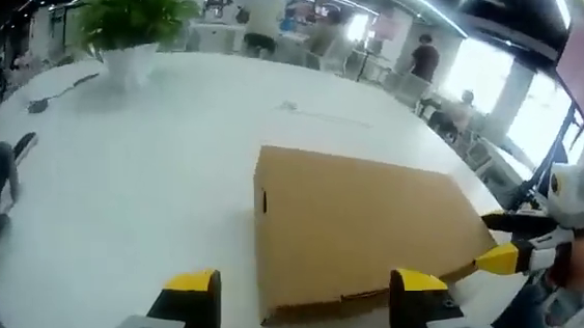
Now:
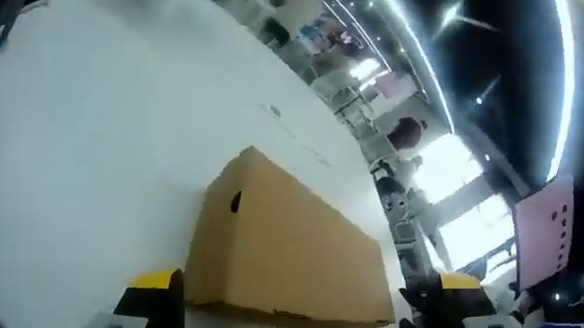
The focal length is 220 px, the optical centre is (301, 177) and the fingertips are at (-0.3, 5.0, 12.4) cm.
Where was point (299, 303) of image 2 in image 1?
[370, 278]
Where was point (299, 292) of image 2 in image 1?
[366, 265]
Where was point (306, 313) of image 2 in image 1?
[383, 286]
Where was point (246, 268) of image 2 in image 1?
[292, 263]
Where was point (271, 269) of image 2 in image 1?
[323, 253]
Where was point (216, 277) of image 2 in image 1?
[266, 285]
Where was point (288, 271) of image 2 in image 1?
[346, 247]
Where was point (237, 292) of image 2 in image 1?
[288, 292]
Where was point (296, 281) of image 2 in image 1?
[359, 255]
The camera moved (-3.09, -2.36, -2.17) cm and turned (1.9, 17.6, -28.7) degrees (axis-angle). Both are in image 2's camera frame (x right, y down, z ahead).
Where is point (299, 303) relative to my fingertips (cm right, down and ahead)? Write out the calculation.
In image 1: (370, 278)
Lens distortion: significant, but it mostly cancels in the depth
With the camera's turn undone = (370, 278) rotated by (-1.9, -17.6, 28.7) degrees = (245, 290)
Shift in x = 245 - 299 = -54 px
Pixels from centre = 245 - 301 = -56 px
Depth = (focal length * move right - pixels from centre * move ahead) / shift = (220 * (-3.09) - (-56) * (-2.17)) / (-54) = (-679.8 - 121.52) / (-54) = -801.32 / (-54) = 14.8 cm
Right of the camera: about -0.1 cm
Down from the camera: about 9.5 cm
Offset = (right, down, depth) - fingertips = (-0.1, 9.5, 14.8) - (-0.3, 5.0, 12.4) = (0.2, 4.5, 2.4) cm
Between the fingers? no
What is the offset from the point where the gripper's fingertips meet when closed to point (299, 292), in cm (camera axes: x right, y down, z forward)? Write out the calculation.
In image 1: (366, 265)
Lens distortion: significant, but it mostly cancels in the depth
With the camera's turn undone = (366, 265) rotated by (-1.9, -17.6, 28.7) degrees = (248, 276)
Shift in x = 248 - 299 = -51 px
Pixels from centre = 248 - 301 = -53 px
Depth = (focal length * move right - pixels from centre * move ahead) / shift = (220 * (-3.09) - (-53) * (-2.17)) / (-51) = (-679.8 - 115.01) / (-51) = -794.81 / (-51) = 15.6 cm
Right of the camera: about -0.2 cm
Down from the camera: about 9.0 cm
Offset = (right, down, depth) - fingertips = (-0.2, 9.0, 15.6) - (-0.3, 5.0, 12.4) = (0.1, 4.0, 3.2) cm
Between the fingers? no
